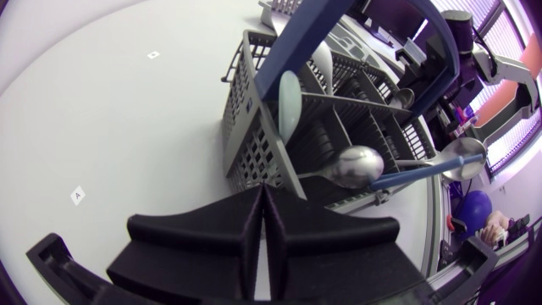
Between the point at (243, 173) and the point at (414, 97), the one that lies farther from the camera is the point at (414, 97).
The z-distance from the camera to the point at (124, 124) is 0.181 m.
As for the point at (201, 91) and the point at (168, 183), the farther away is the point at (201, 91).
